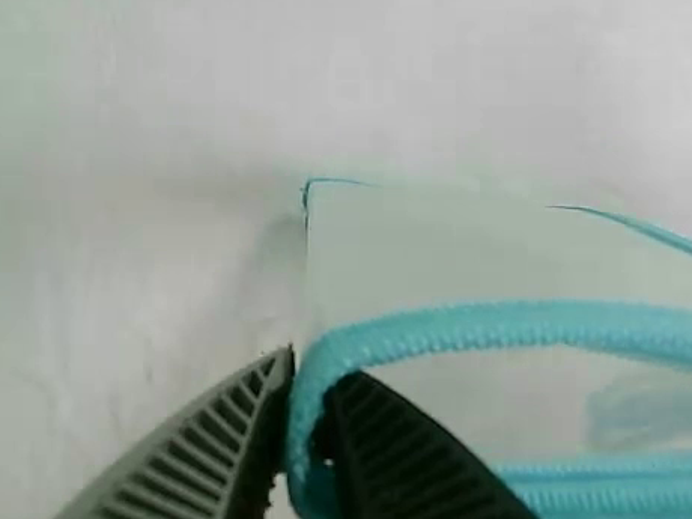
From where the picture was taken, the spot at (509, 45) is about 30.8 cm away.
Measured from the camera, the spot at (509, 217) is 29.5 cm away.
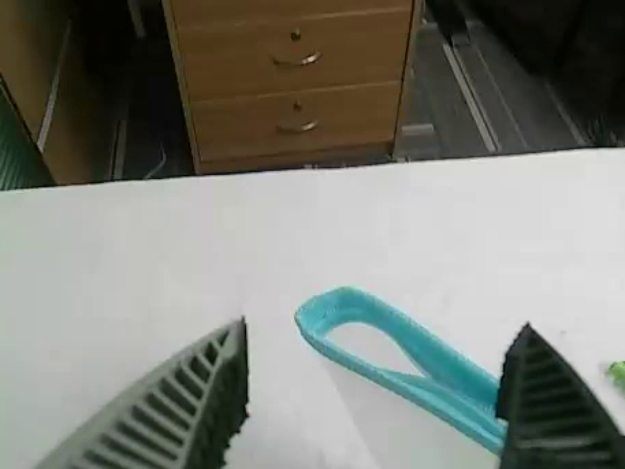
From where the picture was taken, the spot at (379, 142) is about 159.1 cm away.
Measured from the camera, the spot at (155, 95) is 168.9 cm away.
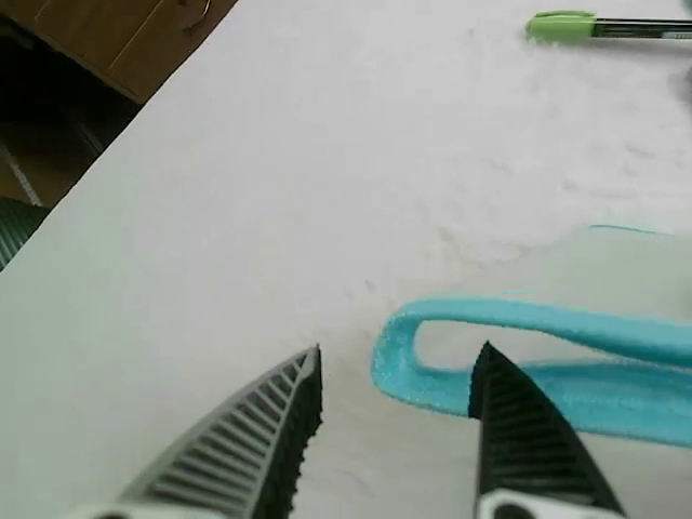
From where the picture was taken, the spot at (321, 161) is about 32.2 cm away.
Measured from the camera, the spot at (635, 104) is 28.2 cm away.
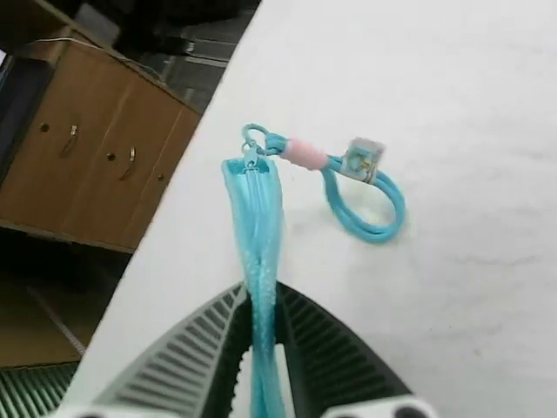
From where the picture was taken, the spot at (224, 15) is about 161.7 cm away.
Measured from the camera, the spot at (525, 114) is 24.5 cm away.
